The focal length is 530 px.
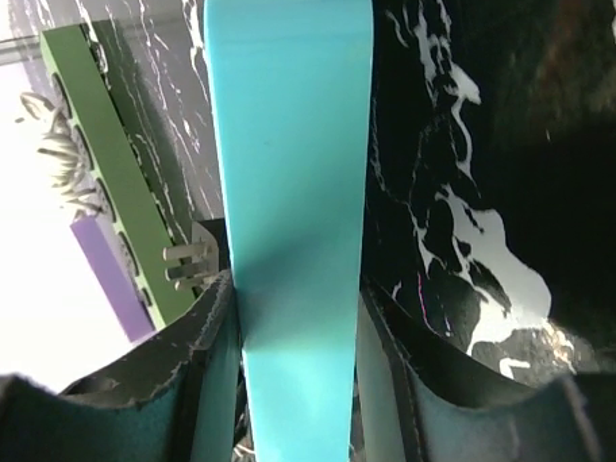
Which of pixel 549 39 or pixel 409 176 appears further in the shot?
pixel 409 176

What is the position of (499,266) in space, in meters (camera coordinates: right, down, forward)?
(0.046, 0.009, 0.127)

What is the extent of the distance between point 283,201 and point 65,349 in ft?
2.999

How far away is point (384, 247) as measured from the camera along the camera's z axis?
0.165 m

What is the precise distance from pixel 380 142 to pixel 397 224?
0.025m

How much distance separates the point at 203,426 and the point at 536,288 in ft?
0.258

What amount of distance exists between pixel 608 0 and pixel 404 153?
63 mm

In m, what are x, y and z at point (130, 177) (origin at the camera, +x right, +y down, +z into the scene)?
(-0.132, -0.040, 0.392)

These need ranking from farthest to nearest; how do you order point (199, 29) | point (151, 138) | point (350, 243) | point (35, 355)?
point (35, 355) > point (151, 138) > point (199, 29) > point (350, 243)

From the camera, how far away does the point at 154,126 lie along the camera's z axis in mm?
328

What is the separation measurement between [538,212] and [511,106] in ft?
0.076

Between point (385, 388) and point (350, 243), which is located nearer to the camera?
point (385, 388)

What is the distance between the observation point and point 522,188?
11.3 centimetres

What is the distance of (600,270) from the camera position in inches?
4.12

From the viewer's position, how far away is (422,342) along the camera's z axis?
94 mm

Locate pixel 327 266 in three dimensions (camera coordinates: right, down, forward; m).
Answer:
(0.005, 0.008, 0.124)

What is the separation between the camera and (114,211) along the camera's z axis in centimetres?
39.1

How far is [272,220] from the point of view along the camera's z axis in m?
0.114

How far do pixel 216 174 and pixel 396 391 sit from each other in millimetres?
200

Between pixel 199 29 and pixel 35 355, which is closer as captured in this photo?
pixel 199 29

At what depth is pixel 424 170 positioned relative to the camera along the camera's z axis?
137mm

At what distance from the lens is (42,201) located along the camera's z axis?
0.879 metres

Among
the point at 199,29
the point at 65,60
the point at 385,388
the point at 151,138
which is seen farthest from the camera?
the point at 65,60
